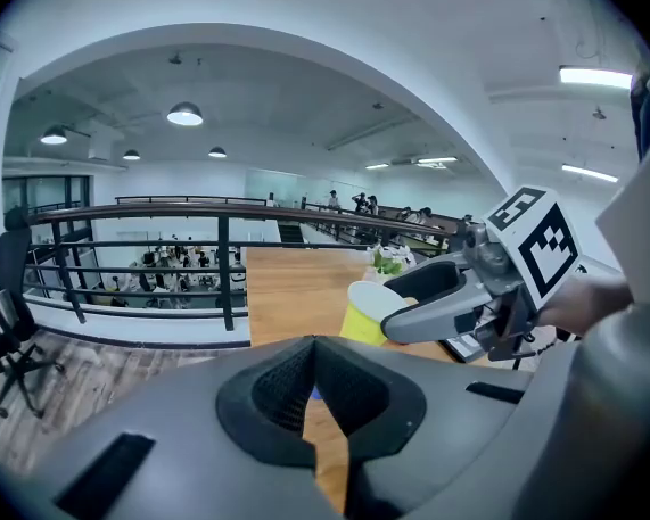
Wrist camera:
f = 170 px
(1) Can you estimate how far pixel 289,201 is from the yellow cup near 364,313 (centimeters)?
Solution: Best guess: 644.6 centimeters.
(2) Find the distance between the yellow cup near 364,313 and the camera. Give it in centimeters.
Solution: 16.7 centimeters from the camera.
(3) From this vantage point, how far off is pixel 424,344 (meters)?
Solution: The camera is 0.400 meters from pixel 424,344.
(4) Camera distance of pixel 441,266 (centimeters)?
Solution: Roughly 18.8 centimeters.
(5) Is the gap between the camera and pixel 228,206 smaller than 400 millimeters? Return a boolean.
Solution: False
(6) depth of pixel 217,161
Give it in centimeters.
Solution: I'd estimate 435.1 centimeters.
